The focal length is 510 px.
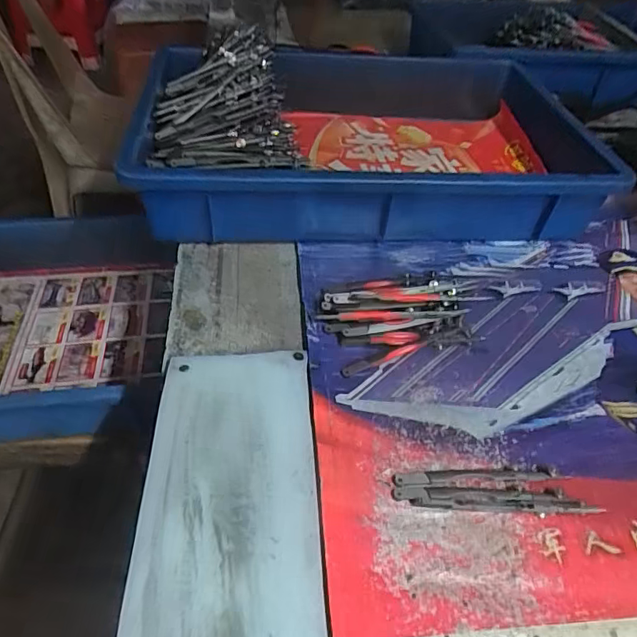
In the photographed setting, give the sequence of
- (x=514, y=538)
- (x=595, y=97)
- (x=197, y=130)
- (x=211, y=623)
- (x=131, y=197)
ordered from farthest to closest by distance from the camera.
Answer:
(x=131, y=197)
(x=595, y=97)
(x=197, y=130)
(x=514, y=538)
(x=211, y=623)

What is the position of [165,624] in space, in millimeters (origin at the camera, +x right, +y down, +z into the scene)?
(-70, 139, 234)

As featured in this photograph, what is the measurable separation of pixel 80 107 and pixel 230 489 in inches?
49.37

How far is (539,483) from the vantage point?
0.301 metres

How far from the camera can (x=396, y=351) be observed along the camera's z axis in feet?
1.171

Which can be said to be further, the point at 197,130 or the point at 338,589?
the point at 197,130

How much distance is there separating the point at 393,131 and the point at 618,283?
0.312 m

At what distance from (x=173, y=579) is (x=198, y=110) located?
39.3 cm

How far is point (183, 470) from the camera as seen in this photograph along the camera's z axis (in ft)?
0.942

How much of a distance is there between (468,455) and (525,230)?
0.244 meters

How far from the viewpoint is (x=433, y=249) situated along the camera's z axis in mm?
461

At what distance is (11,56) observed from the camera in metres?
0.895

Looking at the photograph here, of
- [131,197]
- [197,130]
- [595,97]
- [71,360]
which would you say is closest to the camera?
[197,130]

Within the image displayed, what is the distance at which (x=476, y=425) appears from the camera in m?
0.331

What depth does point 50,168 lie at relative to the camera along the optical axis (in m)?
1.085

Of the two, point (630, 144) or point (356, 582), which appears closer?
point (356, 582)

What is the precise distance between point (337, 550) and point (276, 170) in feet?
0.884

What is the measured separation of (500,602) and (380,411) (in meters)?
0.124

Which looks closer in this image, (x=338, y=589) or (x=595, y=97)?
(x=338, y=589)

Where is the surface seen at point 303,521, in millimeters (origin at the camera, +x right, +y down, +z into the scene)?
(-8, 108, 271)

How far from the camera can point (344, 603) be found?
0.818 feet

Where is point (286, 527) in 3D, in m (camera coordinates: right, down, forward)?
(-0.017, 0.110, 0.268)

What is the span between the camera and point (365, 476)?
11.74 inches
